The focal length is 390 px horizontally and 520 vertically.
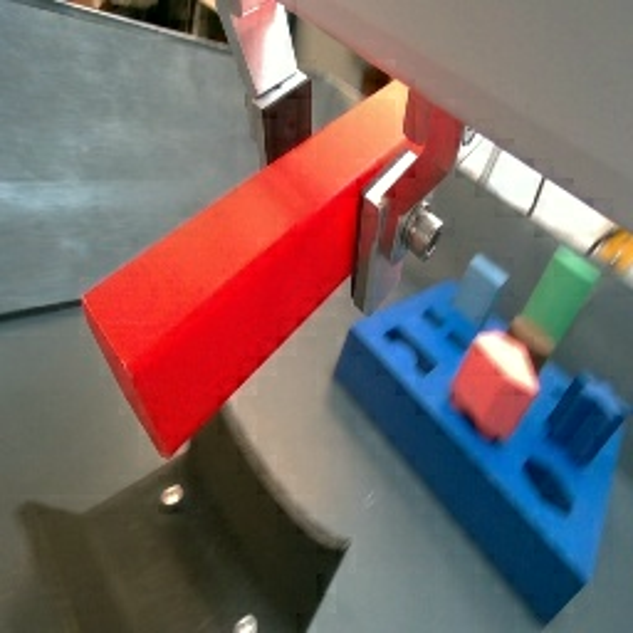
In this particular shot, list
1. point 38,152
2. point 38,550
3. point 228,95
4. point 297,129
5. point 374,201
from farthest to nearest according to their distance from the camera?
point 228,95 → point 38,152 → point 38,550 → point 297,129 → point 374,201

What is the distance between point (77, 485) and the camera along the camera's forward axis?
237 mm

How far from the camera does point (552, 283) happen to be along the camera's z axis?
0.384 metres

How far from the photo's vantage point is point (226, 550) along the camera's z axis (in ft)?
0.772

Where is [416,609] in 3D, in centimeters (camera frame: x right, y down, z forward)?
(7.3, 15.0, 26.0)

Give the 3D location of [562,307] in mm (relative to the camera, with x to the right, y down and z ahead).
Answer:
(252, -6, 382)

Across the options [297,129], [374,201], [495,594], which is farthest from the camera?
[495,594]

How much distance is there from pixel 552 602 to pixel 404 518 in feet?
0.361

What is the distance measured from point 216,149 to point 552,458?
1.378 ft

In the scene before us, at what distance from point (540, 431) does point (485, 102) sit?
36.8 centimetres

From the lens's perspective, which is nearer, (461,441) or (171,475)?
(171,475)

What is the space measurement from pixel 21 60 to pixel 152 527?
0.312m

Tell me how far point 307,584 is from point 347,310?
1.004 feet

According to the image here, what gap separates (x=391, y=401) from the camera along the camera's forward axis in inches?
13.70

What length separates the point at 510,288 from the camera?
0.516 meters

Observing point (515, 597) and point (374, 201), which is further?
point (515, 597)

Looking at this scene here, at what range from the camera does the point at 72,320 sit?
321mm

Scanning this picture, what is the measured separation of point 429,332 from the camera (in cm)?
40.9

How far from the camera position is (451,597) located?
0.903 feet

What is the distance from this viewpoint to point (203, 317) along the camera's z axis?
0.292 feet

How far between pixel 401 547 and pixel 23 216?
0.357 meters

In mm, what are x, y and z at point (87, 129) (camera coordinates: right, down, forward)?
(-204, -129, 353)

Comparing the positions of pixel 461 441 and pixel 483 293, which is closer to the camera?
pixel 461 441
